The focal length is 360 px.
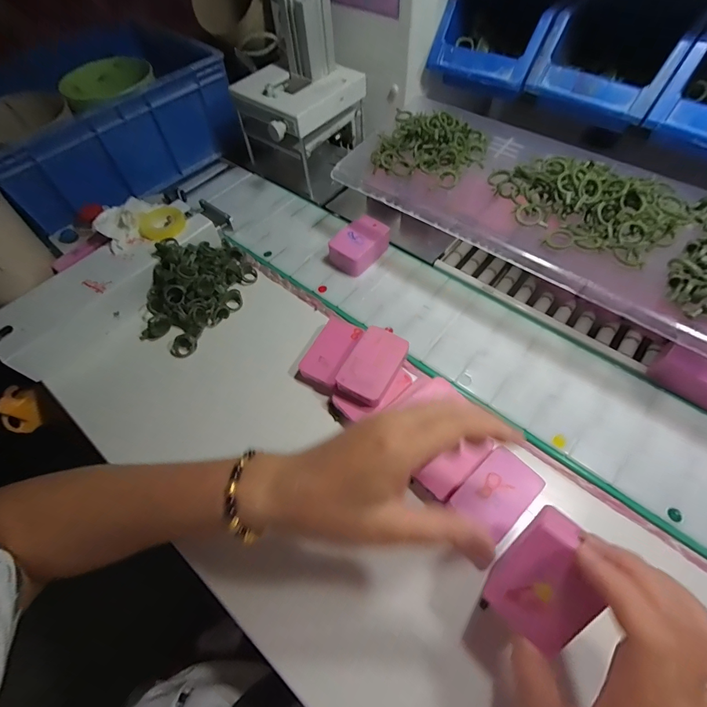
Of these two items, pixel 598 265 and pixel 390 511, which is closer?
pixel 390 511

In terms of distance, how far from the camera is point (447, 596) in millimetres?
274

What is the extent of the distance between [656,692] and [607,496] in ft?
0.582

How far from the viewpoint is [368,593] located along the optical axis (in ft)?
0.929

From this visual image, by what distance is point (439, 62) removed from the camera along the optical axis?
430mm

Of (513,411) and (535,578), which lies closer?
(535,578)

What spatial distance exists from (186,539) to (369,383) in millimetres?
187

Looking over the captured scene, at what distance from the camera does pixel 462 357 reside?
37.2cm

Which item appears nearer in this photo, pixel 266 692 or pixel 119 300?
pixel 266 692

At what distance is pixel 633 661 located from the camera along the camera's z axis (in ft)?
0.527

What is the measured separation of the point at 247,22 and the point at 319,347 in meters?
0.518

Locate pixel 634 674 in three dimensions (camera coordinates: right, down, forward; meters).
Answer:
(0.123, 0.141, 0.159)

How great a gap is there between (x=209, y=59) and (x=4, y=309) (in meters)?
0.408

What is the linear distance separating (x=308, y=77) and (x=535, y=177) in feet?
1.065

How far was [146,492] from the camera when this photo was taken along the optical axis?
0.855 ft

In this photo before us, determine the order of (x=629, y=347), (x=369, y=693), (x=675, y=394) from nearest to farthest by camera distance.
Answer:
(x=369, y=693)
(x=675, y=394)
(x=629, y=347)

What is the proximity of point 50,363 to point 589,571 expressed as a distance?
0.483 meters

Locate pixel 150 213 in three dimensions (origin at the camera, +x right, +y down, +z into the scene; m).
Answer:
(-0.241, -0.166, 0.432)

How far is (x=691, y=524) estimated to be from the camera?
285mm

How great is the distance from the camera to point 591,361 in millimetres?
362

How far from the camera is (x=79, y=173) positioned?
45.5 cm

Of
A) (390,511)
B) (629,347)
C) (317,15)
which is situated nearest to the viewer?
(390,511)

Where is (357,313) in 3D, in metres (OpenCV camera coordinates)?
(0.004, -0.044, 0.405)
